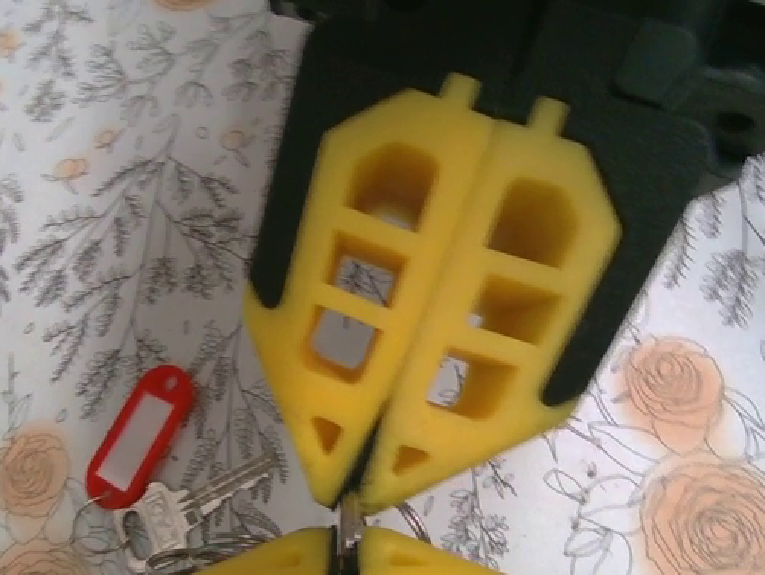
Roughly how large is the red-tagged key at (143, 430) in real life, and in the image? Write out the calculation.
Actual size ≈ 4.8 cm
Edges: (101, 505), (180, 368)
Size in the image = √((180 - 101)² + (505 - 368)²) = 158 px
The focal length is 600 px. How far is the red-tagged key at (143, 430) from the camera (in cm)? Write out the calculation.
Depth = focal length × actual size / size in the image = 600 × 4.8 / 158 = 18.2 cm
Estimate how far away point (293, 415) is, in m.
0.089
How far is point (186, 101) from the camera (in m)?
0.239
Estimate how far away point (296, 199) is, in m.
0.080
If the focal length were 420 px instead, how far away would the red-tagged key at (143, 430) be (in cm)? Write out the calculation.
Depth = focal length × actual size / size in the image = 420 × 4.8 / 158 = 12.8 cm
